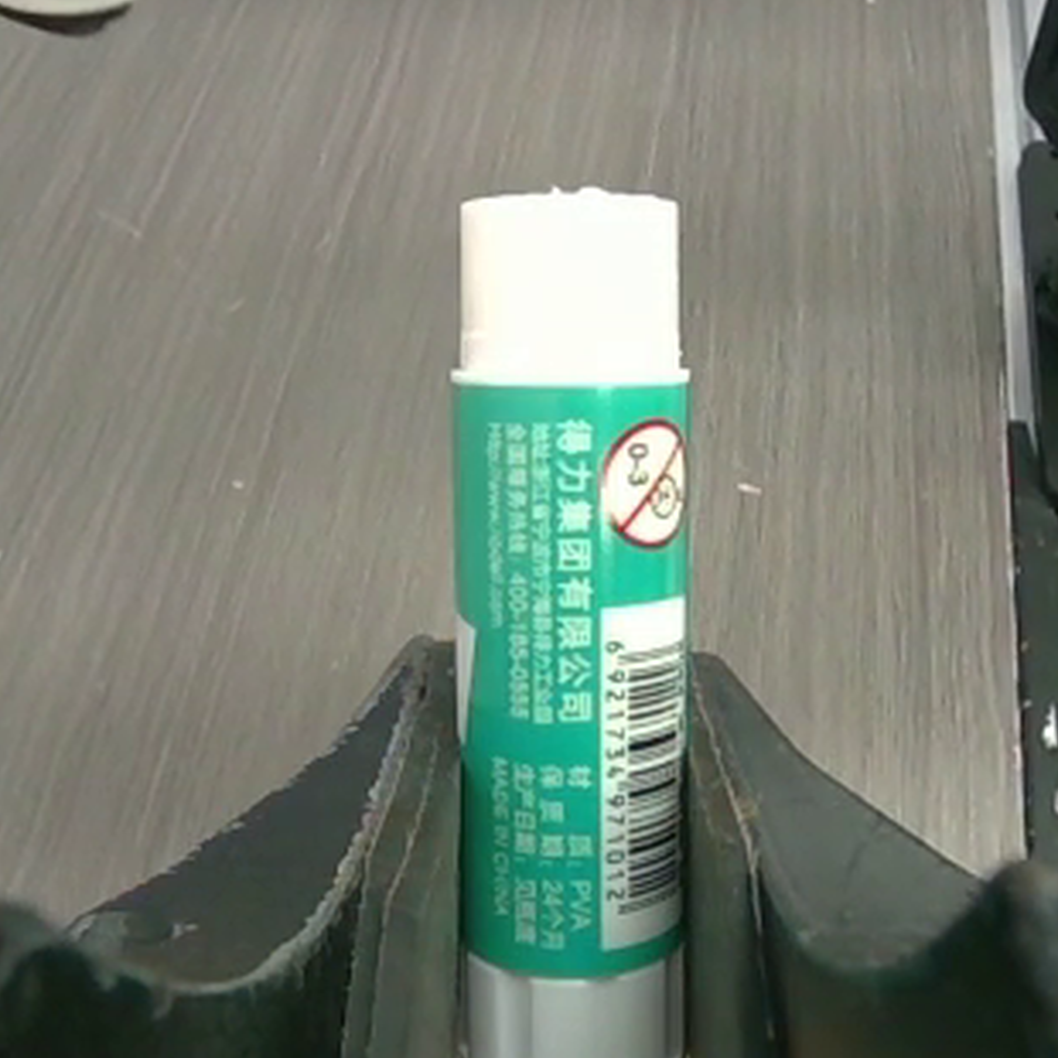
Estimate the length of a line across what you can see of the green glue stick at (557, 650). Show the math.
Actual size ≈ 1.8 cm
Edge pixels: (459, 650), (684, 650)
Apparent size = 684 - 459 = 225 px
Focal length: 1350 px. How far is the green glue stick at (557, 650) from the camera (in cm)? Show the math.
Depth = focal length * actual size / apparent size = 1350 * 1.8 / 225 = 10.8 cm
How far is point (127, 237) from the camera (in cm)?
59.3
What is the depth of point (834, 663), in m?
0.457
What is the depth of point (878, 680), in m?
0.453
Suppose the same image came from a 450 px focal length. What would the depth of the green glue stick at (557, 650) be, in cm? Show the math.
Depth = focal length * actual size / apparent size = 450 * 1.8 / 225 = 3.6 cm
